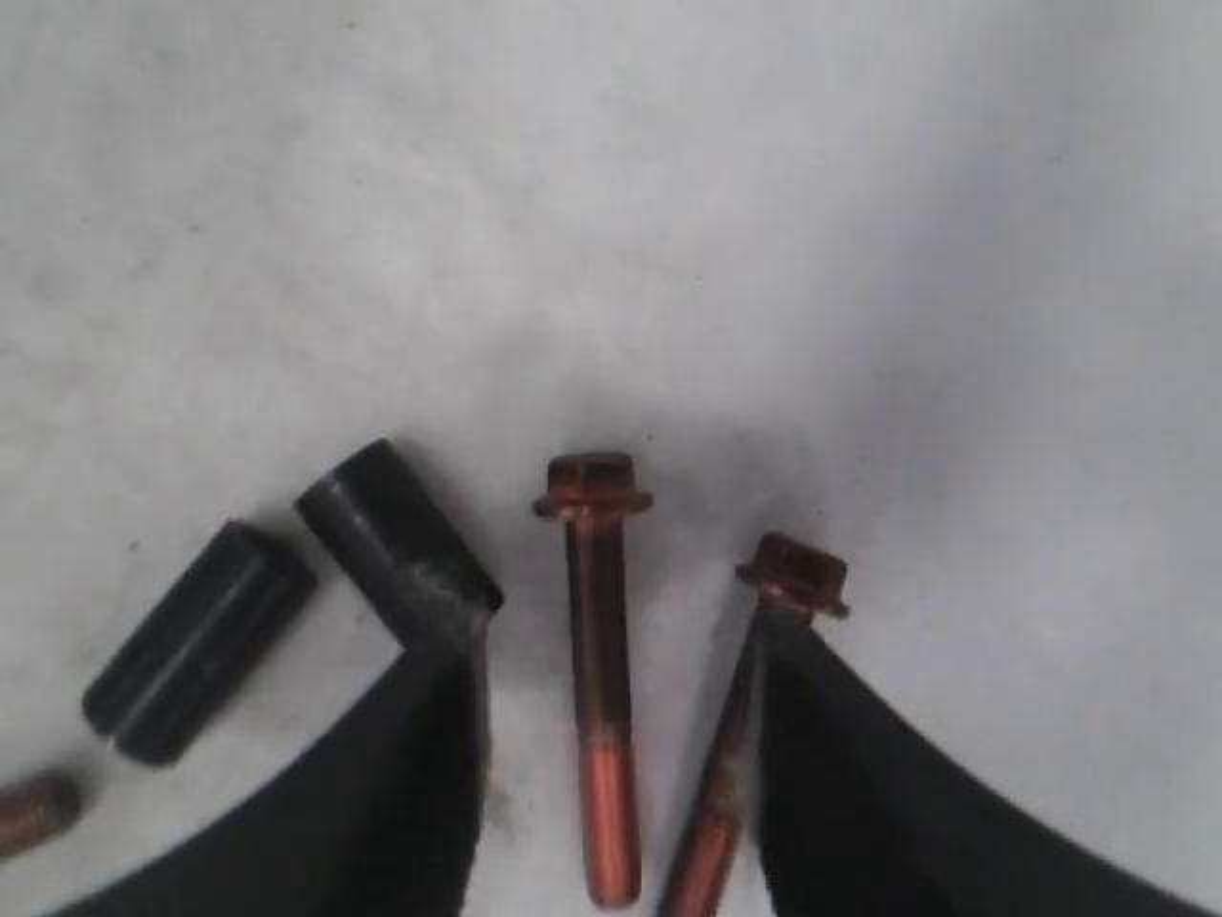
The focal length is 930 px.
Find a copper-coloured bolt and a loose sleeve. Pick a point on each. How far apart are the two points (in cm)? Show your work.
Copper-coloured bolt: at (596, 574), depth ≈ 15.8 cm
Loose sleeve: at (386, 522), depth ≈ 15.0 cm
Offset across the image ≈ 3.5 cm
Depth offset = 15.8 − 15.0 = 0.8 cm
Total distance = √(offset across the image² + depth offset²) = √(3.5² + 0.8²) = 3.6 cm
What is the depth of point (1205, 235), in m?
0.19
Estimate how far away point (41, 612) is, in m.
0.16
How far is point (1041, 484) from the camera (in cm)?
18.3
